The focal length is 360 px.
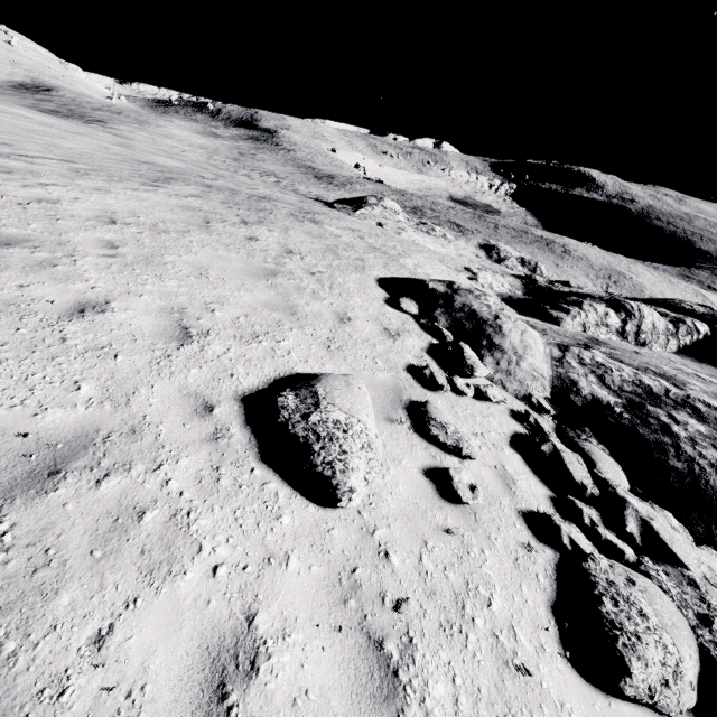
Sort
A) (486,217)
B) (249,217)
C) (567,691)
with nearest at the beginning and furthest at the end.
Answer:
(567,691) → (249,217) → (486,217)

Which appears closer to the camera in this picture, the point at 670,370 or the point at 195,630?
the point at 195,630

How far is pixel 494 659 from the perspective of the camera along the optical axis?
9.90ft

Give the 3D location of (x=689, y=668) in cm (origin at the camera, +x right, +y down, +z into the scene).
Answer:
(340, 318, 369)

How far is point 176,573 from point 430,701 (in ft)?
6.66

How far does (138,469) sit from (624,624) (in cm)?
487

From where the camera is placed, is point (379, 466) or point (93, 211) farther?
point (93, 211)

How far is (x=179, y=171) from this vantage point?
16.6m

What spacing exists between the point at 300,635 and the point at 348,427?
1984mm

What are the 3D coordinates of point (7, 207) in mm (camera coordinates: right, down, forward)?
(-5756, -2469, 5875)

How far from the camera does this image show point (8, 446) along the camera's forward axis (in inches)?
108

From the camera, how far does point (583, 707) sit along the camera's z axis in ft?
9.95

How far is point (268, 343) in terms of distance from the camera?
5.39 m

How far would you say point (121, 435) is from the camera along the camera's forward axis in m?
3.20

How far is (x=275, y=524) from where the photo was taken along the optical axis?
3113 millimetres

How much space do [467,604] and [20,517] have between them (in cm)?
361

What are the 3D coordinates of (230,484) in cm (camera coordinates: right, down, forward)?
(-116, 114, 325)

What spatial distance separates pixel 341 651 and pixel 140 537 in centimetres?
166

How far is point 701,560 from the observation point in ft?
16.8

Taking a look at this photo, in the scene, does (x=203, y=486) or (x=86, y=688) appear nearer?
(x=86, y=688)

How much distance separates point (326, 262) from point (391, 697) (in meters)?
9.54

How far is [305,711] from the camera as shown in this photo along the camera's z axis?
2213 mm

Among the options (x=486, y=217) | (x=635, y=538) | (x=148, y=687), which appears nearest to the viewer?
(x=148, y=687)
